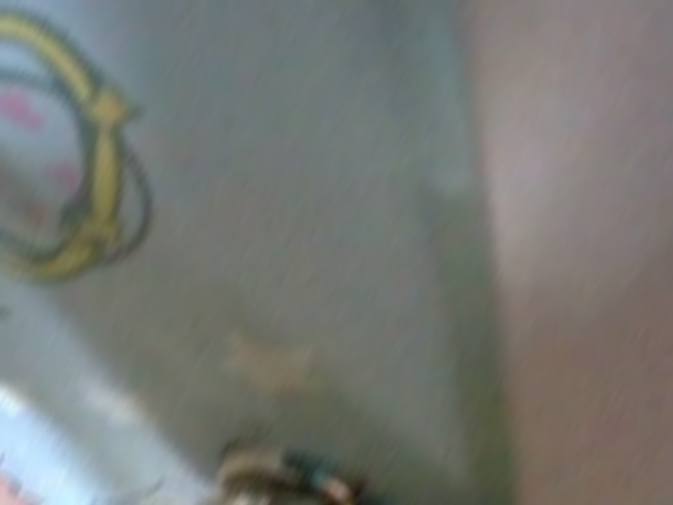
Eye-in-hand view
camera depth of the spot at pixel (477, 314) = 5.9 cm
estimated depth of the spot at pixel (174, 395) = 8.0 cm
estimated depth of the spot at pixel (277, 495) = 8.2 cm
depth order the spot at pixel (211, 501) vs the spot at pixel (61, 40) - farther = the spot at pixel (211, 501)
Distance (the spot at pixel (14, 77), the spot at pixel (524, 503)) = 4.4 cm
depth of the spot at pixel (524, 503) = 7.2 cm
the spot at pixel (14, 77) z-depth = 5.7 cm
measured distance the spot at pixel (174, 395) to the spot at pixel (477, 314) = 3.0 cm
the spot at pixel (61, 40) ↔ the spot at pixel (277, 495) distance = 4.3 cm
